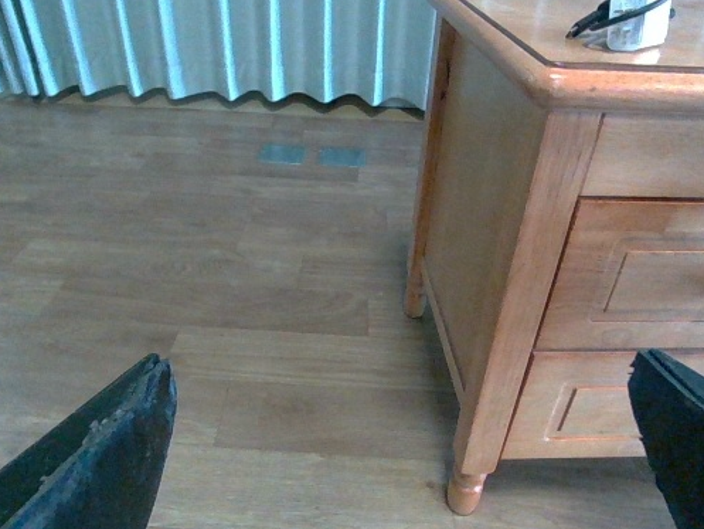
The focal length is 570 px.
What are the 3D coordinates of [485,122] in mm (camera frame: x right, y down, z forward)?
(128, -136, 544)

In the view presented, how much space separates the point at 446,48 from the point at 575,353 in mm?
402

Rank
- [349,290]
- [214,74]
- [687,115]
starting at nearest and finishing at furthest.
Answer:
[687,115] → [349,290] → [214,74]

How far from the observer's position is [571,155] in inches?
15.57

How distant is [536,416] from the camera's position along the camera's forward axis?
0.559 meters

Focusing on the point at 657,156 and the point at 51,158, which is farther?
the point at 51,158

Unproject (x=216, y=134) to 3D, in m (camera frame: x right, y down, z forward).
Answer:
(-0.423, -0.405, 1.748)

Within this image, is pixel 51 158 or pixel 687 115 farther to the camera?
pixel 51 158

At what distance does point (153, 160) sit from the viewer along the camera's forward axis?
155.2 centimetres

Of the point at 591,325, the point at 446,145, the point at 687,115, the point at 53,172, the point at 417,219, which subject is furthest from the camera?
the point at 53,172

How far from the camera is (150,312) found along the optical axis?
0.981 metres

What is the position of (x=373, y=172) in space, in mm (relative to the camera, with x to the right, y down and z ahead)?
(57, -248, 1524)

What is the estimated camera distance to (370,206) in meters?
1.351

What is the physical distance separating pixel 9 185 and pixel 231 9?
2.842 feet

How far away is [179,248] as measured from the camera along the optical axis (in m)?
1.162

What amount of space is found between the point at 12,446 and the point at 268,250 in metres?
0.584

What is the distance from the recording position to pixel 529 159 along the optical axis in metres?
0.409

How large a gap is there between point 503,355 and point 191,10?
1685mm

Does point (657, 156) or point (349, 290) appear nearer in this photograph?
point (657, 156)

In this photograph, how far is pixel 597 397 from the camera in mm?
549

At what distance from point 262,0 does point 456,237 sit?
141.6 cm

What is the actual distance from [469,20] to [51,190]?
3.999 ft

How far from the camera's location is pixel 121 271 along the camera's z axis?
3.574ft
